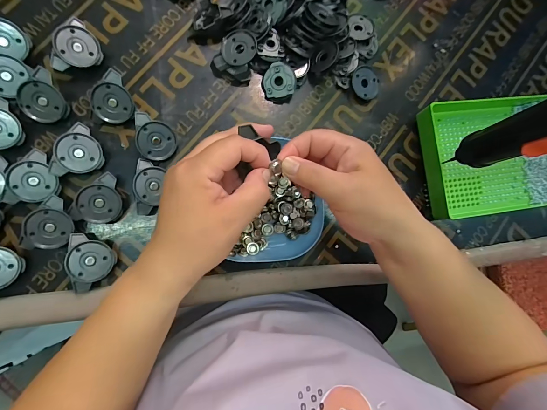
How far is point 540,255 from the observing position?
406 mm

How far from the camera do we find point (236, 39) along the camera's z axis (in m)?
0.34

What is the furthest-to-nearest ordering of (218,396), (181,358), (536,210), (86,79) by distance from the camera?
(536,210), (86,79), (181,358), (218,396)

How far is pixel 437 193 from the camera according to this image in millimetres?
367

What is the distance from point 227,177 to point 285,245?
12.7 cm

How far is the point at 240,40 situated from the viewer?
0.34 metres

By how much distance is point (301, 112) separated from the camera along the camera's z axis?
0.38 m

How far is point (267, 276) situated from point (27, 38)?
14.76 inches

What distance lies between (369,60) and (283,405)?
1.328 feet

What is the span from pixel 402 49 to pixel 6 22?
471 millimetres

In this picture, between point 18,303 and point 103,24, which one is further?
point 103,24

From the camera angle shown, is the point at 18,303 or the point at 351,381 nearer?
the point at 351,381

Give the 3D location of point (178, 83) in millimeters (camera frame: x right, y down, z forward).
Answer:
(-115, -148, 353)

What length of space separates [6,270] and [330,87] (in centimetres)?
42.1

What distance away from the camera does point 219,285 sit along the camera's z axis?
1.087ft

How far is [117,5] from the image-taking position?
348mm

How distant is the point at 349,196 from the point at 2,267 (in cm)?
34.9

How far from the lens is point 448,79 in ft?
1.35

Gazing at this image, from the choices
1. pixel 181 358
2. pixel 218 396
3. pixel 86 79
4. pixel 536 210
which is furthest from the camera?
pixel 536 210

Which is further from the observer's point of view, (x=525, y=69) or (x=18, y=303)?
(x=525, y=69)

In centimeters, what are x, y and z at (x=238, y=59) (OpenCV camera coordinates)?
(-4.1, -17.2, 34.3)

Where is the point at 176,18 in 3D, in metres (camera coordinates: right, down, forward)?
(-0.120, -0.231, 0.359)

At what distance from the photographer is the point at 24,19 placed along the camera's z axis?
33.0 centimetres
